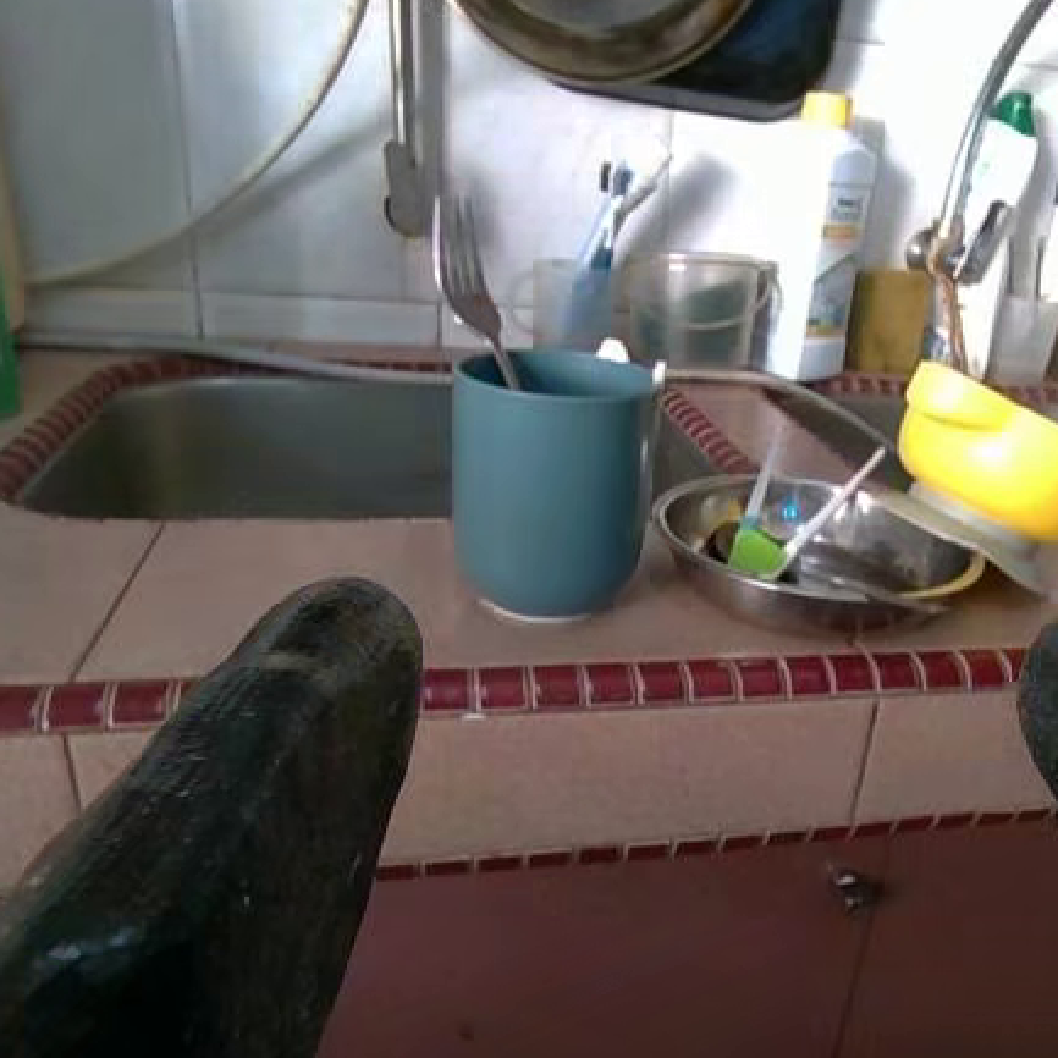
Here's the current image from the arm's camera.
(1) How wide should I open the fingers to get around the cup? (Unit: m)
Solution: 0.075 m
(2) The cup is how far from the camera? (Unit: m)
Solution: 0.353 m
